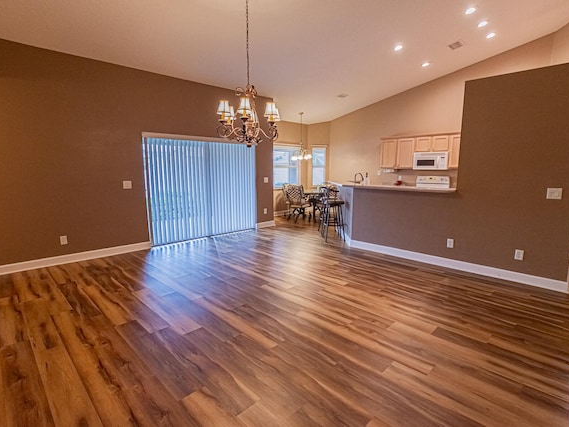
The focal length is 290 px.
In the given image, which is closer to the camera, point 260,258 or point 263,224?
point 260,258

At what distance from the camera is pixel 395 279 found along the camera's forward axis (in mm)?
3609

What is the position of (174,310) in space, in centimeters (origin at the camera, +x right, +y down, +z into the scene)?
(-108, 95, 281)

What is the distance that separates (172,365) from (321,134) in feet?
27.4

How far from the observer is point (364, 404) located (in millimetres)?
1721

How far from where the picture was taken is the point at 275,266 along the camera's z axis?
161 inches

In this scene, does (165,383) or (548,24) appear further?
(548,24)

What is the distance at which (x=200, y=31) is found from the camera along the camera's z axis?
378 centimetres

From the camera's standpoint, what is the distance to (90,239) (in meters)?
4.39

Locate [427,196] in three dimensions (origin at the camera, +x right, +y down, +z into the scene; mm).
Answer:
(1997, -239, 4111)

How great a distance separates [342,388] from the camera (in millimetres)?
1841

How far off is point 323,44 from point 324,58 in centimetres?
47

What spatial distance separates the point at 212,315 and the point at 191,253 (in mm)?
2204

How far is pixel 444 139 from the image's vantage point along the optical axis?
260 inches

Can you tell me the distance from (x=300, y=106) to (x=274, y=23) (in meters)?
3.70

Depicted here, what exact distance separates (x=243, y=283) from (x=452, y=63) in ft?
20.3

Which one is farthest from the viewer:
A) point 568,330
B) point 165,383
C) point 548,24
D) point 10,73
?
point 548,24

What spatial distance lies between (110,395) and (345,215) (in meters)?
4.66

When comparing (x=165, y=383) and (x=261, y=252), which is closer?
(x=165, y=383)

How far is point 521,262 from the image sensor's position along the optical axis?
139 inches

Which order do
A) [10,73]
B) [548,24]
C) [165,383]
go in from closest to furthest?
[165,383] → [10,73] → [548,24]

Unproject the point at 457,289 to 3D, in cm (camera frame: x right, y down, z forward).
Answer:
(195, 86, 332)

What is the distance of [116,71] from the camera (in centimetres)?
437
